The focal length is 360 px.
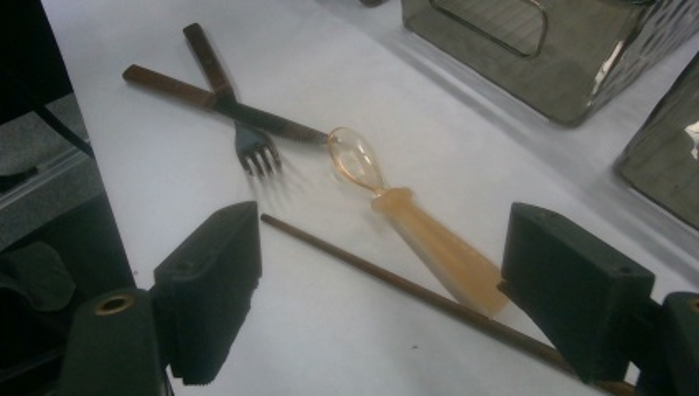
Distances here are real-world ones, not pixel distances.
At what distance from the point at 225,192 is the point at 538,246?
0.609 feet

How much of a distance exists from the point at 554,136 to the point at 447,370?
143 millimetres

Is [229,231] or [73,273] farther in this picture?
[73,273]

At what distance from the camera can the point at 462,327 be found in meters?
0.163

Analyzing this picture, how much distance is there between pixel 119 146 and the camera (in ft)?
0.852

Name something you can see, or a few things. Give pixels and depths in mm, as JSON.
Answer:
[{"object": "amber translucent spoon", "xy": [412, 226], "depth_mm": 187}]

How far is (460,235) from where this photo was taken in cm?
18.5

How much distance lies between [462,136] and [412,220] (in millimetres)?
66

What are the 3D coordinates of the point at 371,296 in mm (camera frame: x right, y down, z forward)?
(11, 48, 176)

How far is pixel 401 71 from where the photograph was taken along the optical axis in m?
0.252

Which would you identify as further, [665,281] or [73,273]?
[73,273]

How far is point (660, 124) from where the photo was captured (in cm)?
15.2

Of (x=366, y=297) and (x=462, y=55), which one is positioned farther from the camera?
(x=462, y=55)

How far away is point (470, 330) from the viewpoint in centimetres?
16.1

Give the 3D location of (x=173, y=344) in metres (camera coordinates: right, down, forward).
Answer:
(-0.032, 0.027, 0.066)

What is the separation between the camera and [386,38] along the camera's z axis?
0.894 ft

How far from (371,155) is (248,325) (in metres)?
0.117

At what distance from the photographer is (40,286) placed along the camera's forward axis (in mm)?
284
